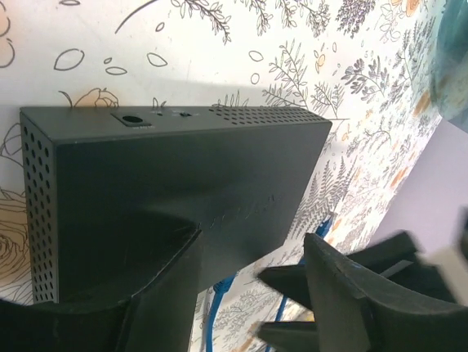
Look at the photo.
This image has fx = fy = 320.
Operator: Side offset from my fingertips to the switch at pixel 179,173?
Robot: 27 mm to the left.
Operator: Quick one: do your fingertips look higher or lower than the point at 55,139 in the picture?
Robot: Lower.
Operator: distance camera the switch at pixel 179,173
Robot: Roughly 119 mm.
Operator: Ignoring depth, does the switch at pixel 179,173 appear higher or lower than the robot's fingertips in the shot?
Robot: Higher.
